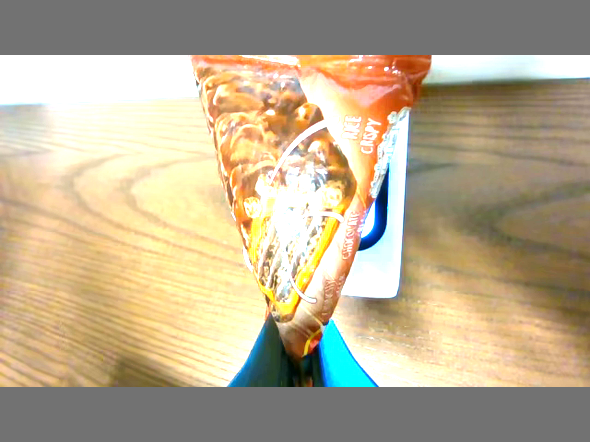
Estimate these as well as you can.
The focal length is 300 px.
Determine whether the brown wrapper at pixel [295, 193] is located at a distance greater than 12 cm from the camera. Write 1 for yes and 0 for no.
0
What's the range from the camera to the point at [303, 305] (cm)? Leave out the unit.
6
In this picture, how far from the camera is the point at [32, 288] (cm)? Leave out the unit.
30
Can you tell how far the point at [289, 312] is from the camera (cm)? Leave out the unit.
6
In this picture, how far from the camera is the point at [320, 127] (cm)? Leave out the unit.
6
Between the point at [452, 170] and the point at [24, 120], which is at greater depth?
point at [24, 120]
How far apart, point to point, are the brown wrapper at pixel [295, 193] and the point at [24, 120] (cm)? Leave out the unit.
47
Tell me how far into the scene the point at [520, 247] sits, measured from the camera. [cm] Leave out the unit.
19
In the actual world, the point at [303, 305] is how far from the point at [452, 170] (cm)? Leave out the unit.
19
